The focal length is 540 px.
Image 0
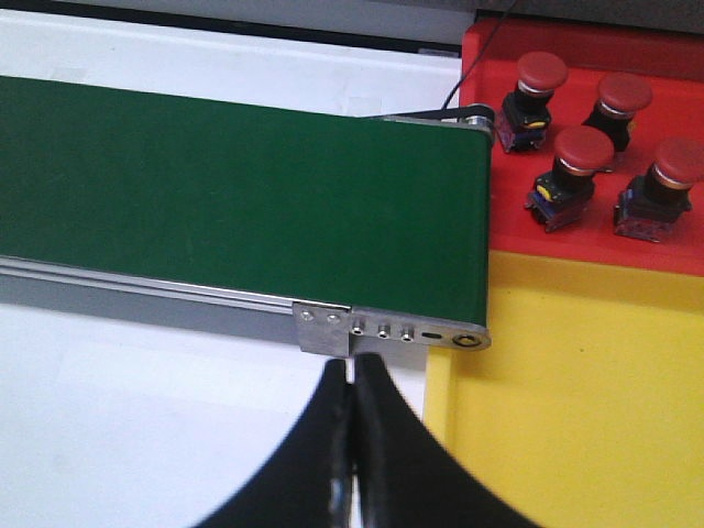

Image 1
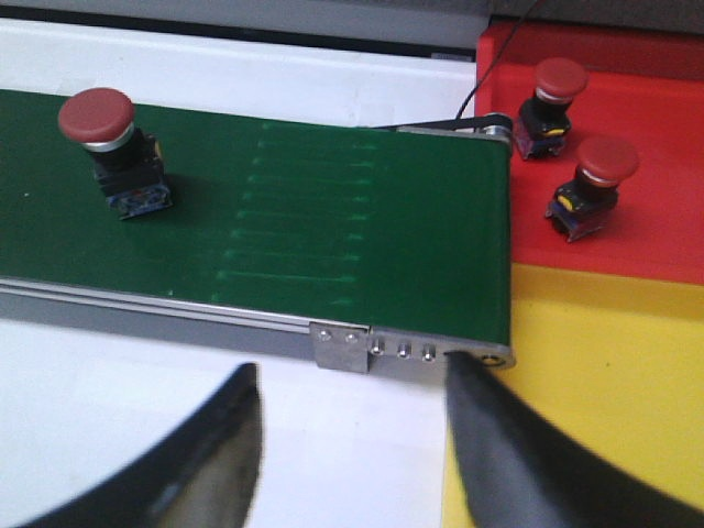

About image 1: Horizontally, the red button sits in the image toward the left.
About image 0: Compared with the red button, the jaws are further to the left in the image.
